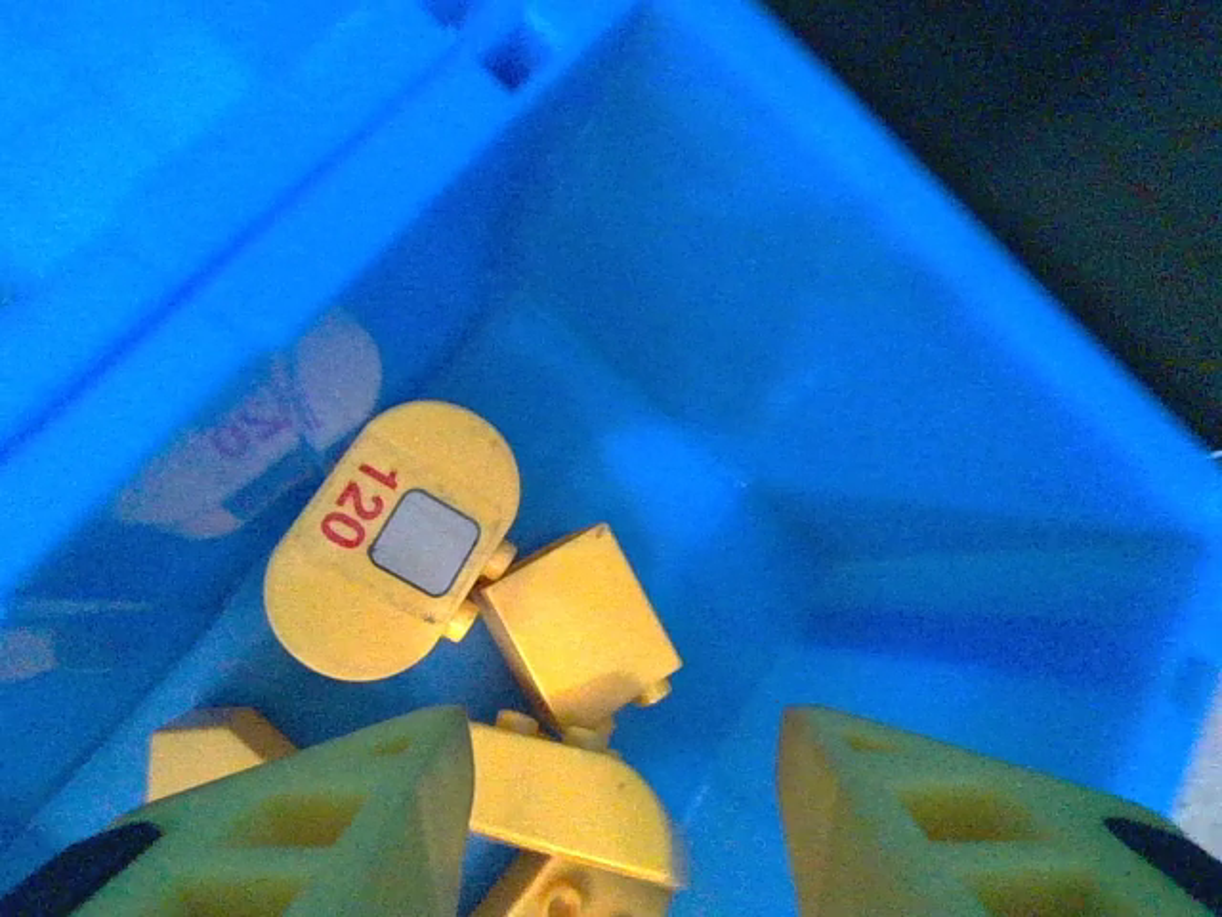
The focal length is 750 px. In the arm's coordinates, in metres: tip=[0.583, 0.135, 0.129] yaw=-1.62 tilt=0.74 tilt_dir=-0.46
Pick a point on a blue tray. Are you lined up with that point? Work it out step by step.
Blue tray: at (802, 249)
Spot straight below the gripper: (484, 684)
Gap right in the picture ≈ 0.037 m
Gap up in the picture ≈ 0.077 m
Picture right, in the arm's axes = (cos(yaw), sin(yaw)) = (cos(-1.62), sin(-1.62)) = (-0.049, -0.999)
Picture up, in the arm's axes = (-sin(yaw), cos(yaw)) = (0.999, -0.049)
Move = gap right × picture right + gap up × picture up = 0.037 × (-0.049, -0.999) + 0.077 × (0.999, -0.049) = (0.075, -0.041) m
Target = tip + move = (0.583, 0.135) + (0.075, -0.041) = (0.658, 0.094) m
Length of the move = √(0.075² + (-0.041)²) = 0.085 m
Lined up (within 0.02 m)? 0.085 ≥ 0.02, so no
